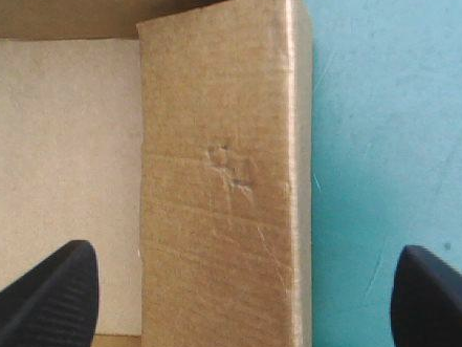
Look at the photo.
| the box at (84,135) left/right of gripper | Left. |
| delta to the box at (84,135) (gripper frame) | Left: 0.093 m / down: 0.030 m / forward: 0.183 m. |
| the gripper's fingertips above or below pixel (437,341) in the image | Above. |
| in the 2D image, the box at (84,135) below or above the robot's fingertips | Above. |
